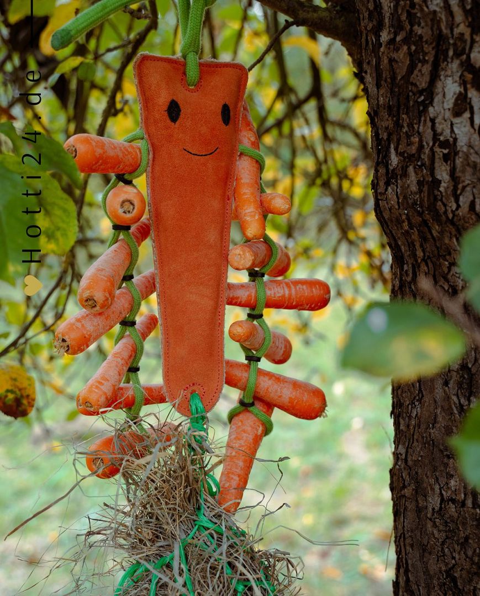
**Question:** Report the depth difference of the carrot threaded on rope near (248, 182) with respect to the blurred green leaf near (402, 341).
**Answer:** The additional distance from the camera to the carrot threaded on rope near (248, 182), beyond the blurred green leaf near (402, 341), is 35.0 cm.

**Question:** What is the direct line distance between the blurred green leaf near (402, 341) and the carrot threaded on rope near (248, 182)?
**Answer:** The distance from the blurred green leaf near (402, 341) to the carrot threaded on rope near (248, 182) is 40.3 cm.

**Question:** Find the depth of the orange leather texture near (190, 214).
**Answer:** The estimated depth of the orange leather texture near (190, 214) from the camera is 99.8 cm.

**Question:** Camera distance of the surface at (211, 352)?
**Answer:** In camera coordinates, the surface at (211, 352) has a depth of 101.4 cm.

